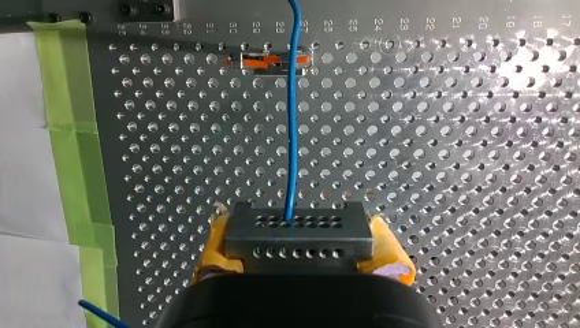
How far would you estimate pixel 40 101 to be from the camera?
390 millimetres

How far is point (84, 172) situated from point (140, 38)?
0.143 m

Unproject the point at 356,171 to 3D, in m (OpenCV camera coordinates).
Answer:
(0.058, -0.004, 0.367)

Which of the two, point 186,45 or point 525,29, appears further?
point 186,45

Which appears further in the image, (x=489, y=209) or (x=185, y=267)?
(x=185, y=267)

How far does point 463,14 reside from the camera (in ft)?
1.055

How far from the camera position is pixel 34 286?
0.456 metres

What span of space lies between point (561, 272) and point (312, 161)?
242mm

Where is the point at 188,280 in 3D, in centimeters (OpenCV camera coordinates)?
(-10.6, 10.8, 42.1)

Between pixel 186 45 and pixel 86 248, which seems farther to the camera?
pixel 86 248

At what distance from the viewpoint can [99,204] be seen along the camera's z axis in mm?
411

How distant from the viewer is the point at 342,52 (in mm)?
341

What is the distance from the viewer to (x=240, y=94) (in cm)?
36.2

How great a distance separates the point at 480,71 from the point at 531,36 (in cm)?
4.3

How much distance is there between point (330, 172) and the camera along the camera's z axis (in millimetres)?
370

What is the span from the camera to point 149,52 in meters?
0.363

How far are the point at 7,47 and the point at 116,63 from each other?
10.8cm

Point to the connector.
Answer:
(298,231)
